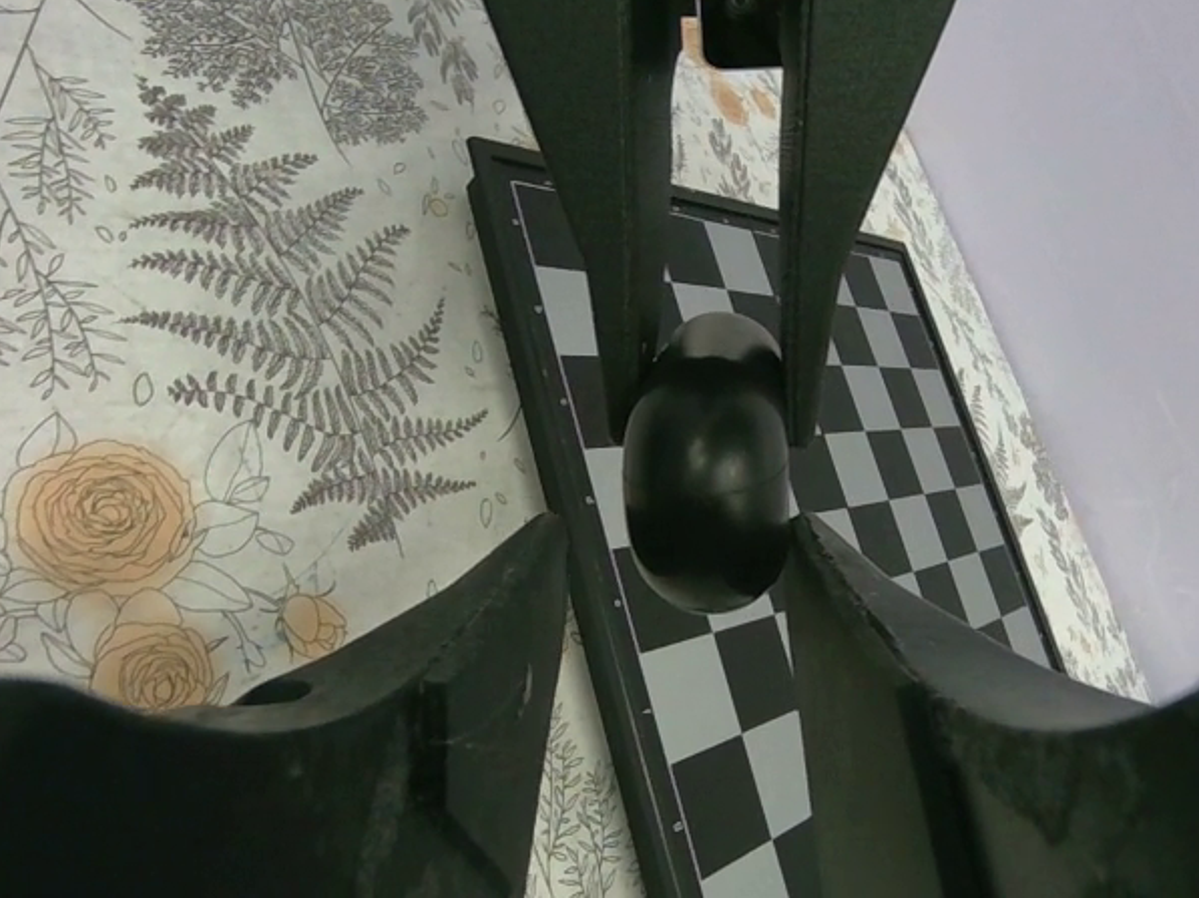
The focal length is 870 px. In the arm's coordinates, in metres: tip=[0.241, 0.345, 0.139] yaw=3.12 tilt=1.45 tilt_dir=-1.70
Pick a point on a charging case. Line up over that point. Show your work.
Charging case: pixel (703, 465)
Going straight down, the gripper lands at: (351, 681)
Error right in the picture ~ -0.015 m (measured in the arm's xy plane; from this camera angle, the point appears right of the landing spot)
Error up in the picture ~ -0.002 m
Picture right, in the arm's axes = (cos(yaw), sin(yaw)) = (cos(3.12), sin(3.12)) = (-1.000, 0.022)
Picture up, in the arm's axes = (-sin(yaw), cos(yaw)) = (-0.022, -1.000)
Move = error right * picture right + error up * picture up = -0.015 * (-1.000, 0.022) + (-0.002) * (-0.022, -1.000) = (0.015, 0.002) m
New position = tip + move = (0.241, 0.345) + (0.015, 0.002) = (0.256, 0.347) m
Distance to move = sqrt(0.015**2 + 0.002**2) = 0.015 m
Lined up before the move (within 0.02 m)? 0.015 < 0.02, so yes
